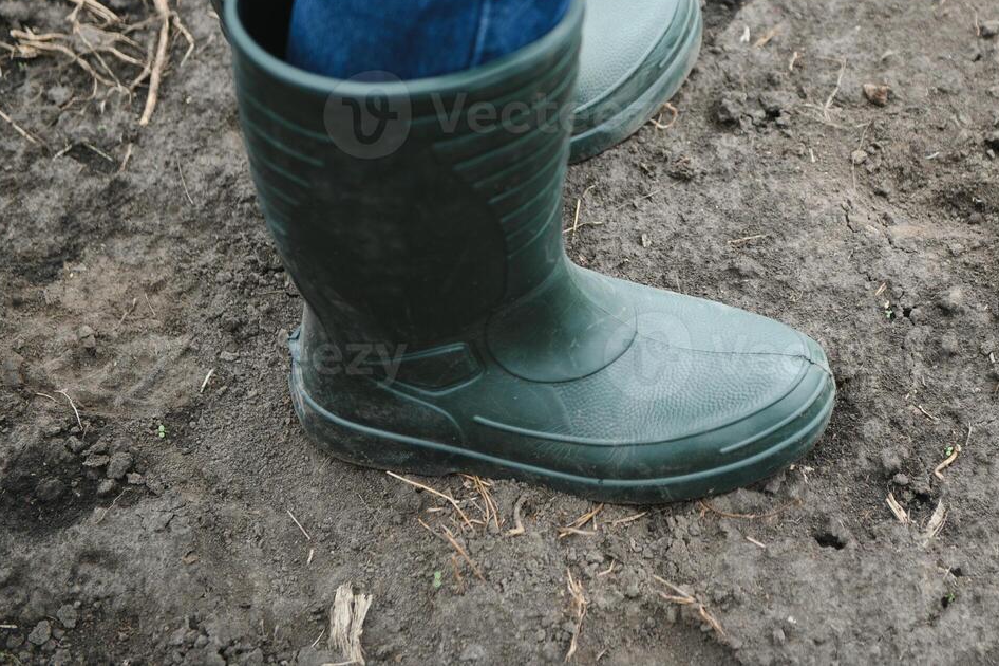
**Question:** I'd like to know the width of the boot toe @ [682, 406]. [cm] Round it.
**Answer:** Looks like 11 centimeters.

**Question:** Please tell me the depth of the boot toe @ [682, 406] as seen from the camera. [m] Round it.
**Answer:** The camera is 0.81 meters from the boot toe @ [682, 406].

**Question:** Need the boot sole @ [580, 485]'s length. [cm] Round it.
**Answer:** 25 centimeters or so.

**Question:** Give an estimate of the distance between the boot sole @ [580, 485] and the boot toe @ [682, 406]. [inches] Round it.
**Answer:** Close to 3 inches.

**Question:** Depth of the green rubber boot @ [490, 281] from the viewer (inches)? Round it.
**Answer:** Its depth is about 29 inches.

